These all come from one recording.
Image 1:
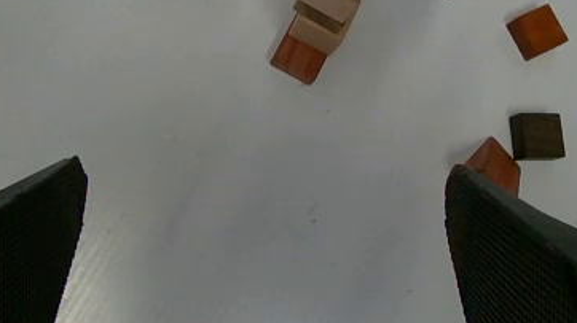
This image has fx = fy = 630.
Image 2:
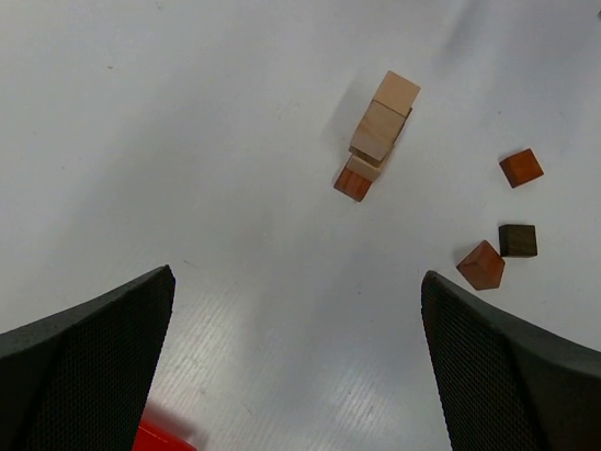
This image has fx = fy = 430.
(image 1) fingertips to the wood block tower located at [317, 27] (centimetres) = 22.0
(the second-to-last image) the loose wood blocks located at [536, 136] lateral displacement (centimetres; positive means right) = 16.7
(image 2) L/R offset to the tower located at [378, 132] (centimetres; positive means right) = 5.5
